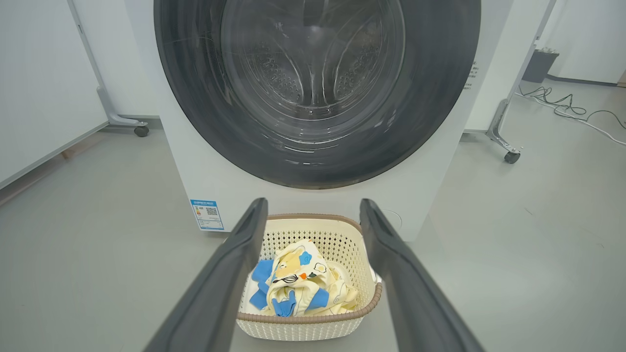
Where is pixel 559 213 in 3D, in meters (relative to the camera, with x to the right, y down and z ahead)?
(0.823, 0.143, 0.756)

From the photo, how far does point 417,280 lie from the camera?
6.5 centimetres

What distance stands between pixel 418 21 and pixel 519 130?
1.40 m

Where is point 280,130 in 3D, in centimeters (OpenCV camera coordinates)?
(-5.9, -7.7, 46.7)

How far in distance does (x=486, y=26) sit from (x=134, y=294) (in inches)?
32.54

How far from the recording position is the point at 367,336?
463 millimetres

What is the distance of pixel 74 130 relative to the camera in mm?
960

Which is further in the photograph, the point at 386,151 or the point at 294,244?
the point at 294,244

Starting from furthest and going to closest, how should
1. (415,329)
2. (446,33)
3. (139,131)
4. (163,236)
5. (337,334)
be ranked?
(139,131)
(163,236)
(337,334)
(446,33)
(415,329)

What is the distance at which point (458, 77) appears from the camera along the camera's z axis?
35.0cm

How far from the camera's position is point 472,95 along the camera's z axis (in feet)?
1.30

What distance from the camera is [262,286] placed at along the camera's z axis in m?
0.51

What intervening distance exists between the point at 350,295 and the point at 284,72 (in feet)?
1.44

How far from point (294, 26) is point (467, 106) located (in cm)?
32.1

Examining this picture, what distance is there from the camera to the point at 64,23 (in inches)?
33.74

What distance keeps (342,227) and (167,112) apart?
1.380ft

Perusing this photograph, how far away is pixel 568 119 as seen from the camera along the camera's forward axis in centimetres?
148.1

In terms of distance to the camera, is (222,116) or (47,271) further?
(47,271)

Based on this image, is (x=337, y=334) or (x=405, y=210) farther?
(x=405, y=210)

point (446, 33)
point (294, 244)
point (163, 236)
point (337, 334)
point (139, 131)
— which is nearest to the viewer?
point (446, 33)

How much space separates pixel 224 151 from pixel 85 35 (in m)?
1.05

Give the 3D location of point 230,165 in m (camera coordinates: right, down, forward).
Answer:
(-0.170, -0.012, 0.503)

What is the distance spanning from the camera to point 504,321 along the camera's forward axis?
0.48 meters
